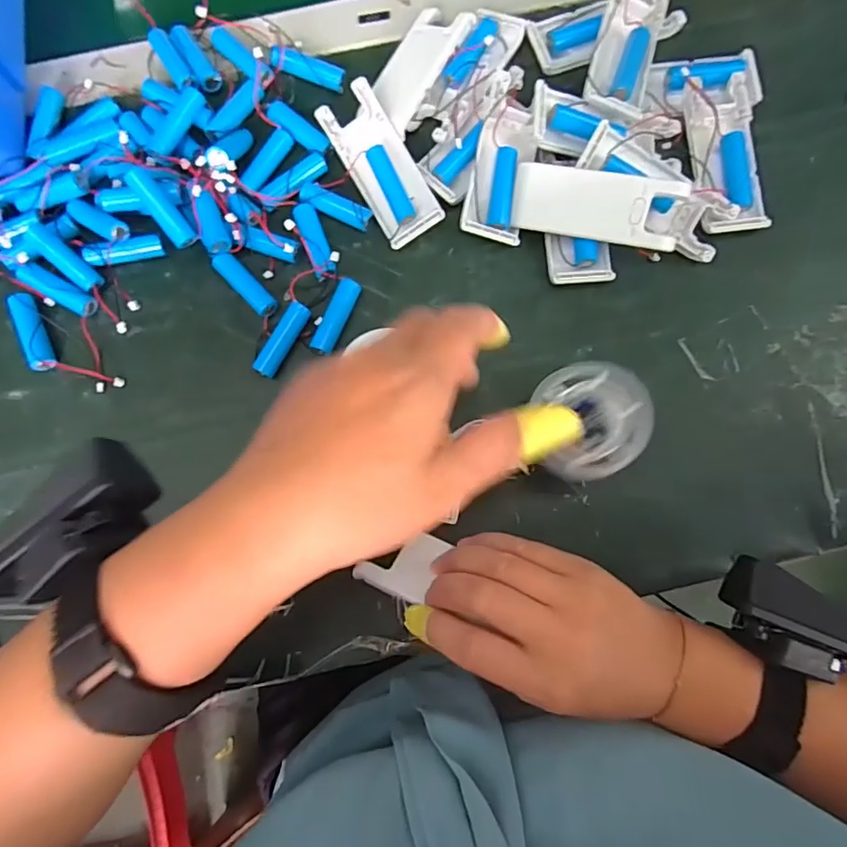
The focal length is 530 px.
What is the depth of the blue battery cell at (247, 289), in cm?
34.5
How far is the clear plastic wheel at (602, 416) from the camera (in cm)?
28.2
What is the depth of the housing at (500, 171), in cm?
34.9
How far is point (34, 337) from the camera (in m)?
0.336
